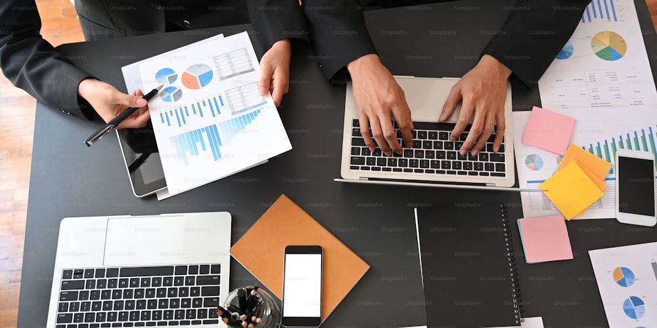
**Estimate the camera's range to the black ballpoint pen at (117, 119). Roughly is fine. Tell me briefly.**
Depth: 93 cm.

**I'd like the distance from the camera to the black tablet. Roughly is fine. Tell me briefly.**
96 cm from the camera.

**Please determine how far apart the black ballpoint pen at (117, 119) and the laptop keyboard at (428, 153) are. Roughly is fine. Answer in a sentence.**
It comes to 54 cm.

**Say the depth of the silver laptop at (428, 145). Roughly is fine. Tell me briefly.**
Close to 95 cm.

